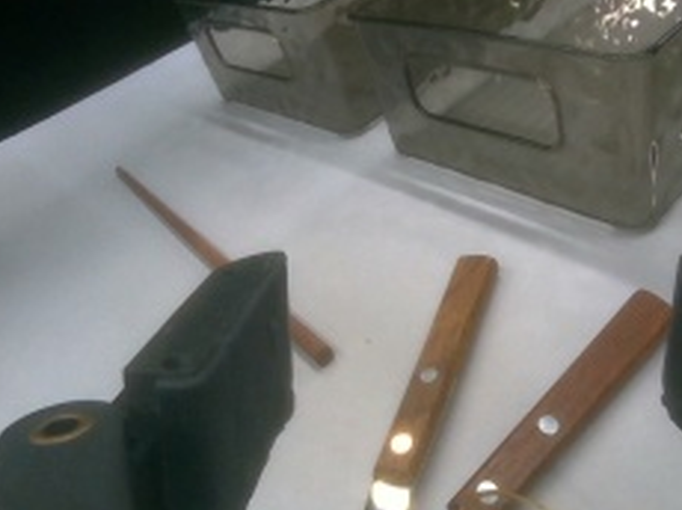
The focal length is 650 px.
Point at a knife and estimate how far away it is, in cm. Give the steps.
Location: (550, 431)
Opposite edges: (498, 445), (533, 477)
Apparent size = sqrt((533 - 498)**2 + (477 - 445)**2) = 47 px
True size ~ 1.3 cm
Depth = focal length * true size / apparent size = 650 * 1.3 / 47 = 18.0 cm
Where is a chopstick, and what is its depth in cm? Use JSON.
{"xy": [318, 351], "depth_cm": 24.1}
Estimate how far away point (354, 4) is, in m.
0.334
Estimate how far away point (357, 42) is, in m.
0.345
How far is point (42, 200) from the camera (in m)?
0.408
